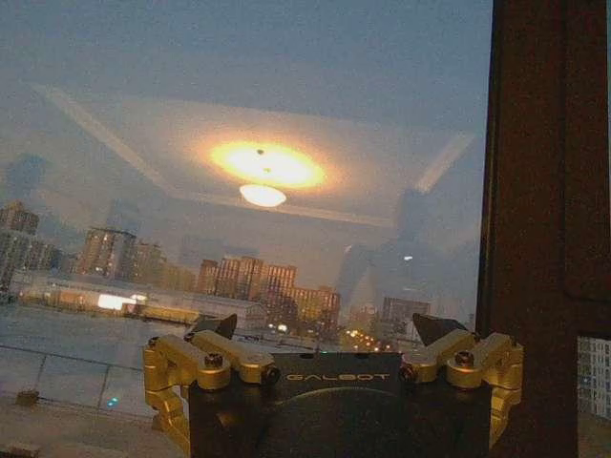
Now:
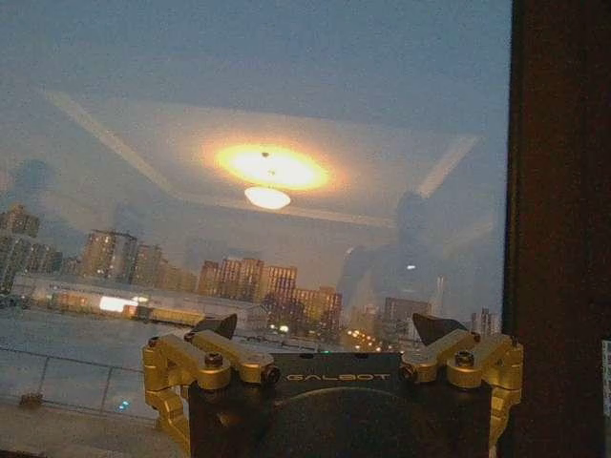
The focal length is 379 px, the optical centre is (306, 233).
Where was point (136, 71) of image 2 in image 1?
[132, 66]
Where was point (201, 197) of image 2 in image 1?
[197, 195]
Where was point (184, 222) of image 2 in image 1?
[180, 219]
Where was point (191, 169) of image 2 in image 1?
[187, 166]
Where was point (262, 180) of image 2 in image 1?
[257, 178]
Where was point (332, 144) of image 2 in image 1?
[329, 142]
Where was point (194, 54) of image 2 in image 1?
[190, 50]
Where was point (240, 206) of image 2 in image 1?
[236, 204]
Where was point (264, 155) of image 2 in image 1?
[260, 152]
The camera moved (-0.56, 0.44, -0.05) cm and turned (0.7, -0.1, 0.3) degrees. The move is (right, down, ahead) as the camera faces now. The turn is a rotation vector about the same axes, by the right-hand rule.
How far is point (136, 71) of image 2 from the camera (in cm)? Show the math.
Same point in image 1: (132, 66)
Lens distortion: small
Corrected for the turn = (132, 66) rotated by (-0.7, 0.1, -0.3) degrees = (133, 73)
Shift in x = 133 − 136 = -3 px, too small to triangulate
Depth by eye ≈ 66.7 cm
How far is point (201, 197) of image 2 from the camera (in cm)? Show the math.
Same point in image 1: (197, 195)
Lens distortion: small
Corrected for the turn = (197, 195) rotated by (-0.7, 0.1, -0.3) degrees = (198, 200)
Shift in x = 198 − 201 = -3 px, too small to triangulate
Depth by eye ≈ 64.2 cm
